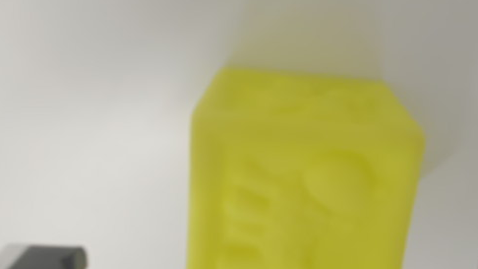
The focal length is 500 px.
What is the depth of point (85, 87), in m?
0.159
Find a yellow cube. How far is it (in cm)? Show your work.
Location: (305, 160)
Edge pixels: (191, 190), (411, 205)
Apparent span = √((411 - 191)² + (205 - 190)²) = 221 px
Actual span ≈ 5.0 cm
Distance from the camera = focal length · actual span / apparent span = 500 · 5.0 / 221 = 11.3 cm
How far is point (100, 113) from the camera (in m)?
0.162
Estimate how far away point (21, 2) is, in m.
0.151
